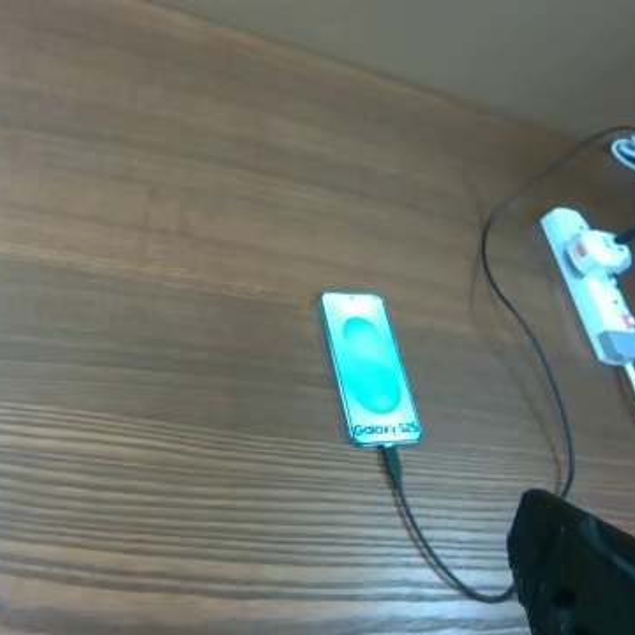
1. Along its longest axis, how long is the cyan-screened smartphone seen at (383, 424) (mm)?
142
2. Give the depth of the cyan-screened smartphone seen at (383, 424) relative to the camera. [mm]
486
